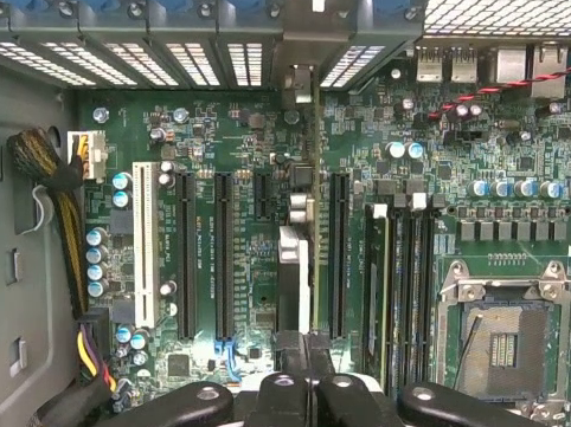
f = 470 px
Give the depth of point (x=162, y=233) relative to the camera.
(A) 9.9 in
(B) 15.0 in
A
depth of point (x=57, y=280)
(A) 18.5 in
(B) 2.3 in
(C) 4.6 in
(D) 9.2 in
D
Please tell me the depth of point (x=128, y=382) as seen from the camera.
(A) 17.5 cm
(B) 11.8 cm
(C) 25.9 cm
C
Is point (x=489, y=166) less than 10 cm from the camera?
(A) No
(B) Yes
A
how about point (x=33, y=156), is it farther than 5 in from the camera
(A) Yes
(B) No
A
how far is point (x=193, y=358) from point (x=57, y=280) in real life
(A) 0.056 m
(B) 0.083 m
B
